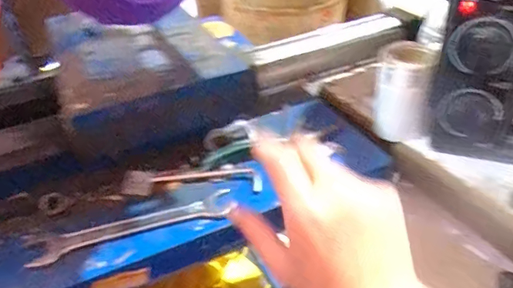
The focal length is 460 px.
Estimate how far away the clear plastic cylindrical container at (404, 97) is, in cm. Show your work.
Edge pixels: (410, 41), (390, 141)
Real span across the view ≈ 12.6 cm
Span in pixels = √((410 − 390)² + (141 − 41)²) = 102 px
Distance from the camera = focal length × real span ÷ span in pixels = 460 × 12.6 ÷ 102 = 56.8 cm
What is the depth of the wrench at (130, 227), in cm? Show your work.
Edge pixels: (45, 249), (236, 203)
Real span across the view ≈ 20.4 cm
Span in pixels = √((236 − 45)² + (249 − 203)²) = 196 px
Distance from the camera = focal length × real span ÷ span in pixels = 460 × 20.4 ÷ 196 = 47.9 cm
